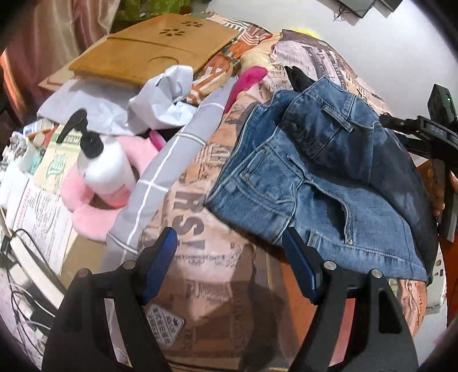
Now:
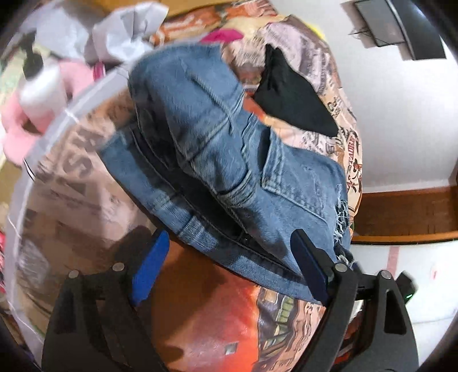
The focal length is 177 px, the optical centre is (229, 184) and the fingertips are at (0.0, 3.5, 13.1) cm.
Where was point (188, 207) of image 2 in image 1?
[303, 228]
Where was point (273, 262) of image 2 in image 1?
[375, 252]
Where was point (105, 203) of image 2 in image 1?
[227, 251]
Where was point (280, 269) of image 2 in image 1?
[382, 256]
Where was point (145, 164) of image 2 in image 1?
[253, 203]
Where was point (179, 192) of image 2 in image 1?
[292, 219]
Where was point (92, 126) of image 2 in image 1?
[187, 187]
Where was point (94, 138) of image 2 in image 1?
[196, 197]
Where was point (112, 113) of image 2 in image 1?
[203, 171]
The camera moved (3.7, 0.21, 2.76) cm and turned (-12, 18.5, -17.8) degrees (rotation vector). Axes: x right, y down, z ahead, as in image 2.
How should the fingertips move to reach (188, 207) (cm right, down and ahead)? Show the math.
In image 1: (303, 228)
Lens distortion: too large to triangulate
Depth by eye ≈ 13.2 cm
Right of the camera = (x - centre x) * depth / focal length = (188 - 229) * 13.2 / 177 = -3.1 cm
Down from the camera = (y - centre y) * depth / focal length = (207 - 184) * 13.2 / 177 = 1.7 cm
From the fingertips = (right, down, depth) - fingertips = (-3.1, 1.7, 13.2) - (0.0, 3.5, 13.1) = (-3.1, -1.8, 0.1) cm
Between the fingers? maybe
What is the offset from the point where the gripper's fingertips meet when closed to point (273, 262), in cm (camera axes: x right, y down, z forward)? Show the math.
In image 1: (375, 252)
Lens distortion: too large to triangulate
Depth by eye ≈ 14.4 cm
Right of the camera ≈ 3.9 cm
Down from the camera ≈ 7.0 cm
From the fingertips = (right, down, depth) - fingertips = (3.9, 7.0, 14.4) - (0.0, 3.5, 13.1) = (3.9, 3.5, 1.3) cm
Between the fingers? no
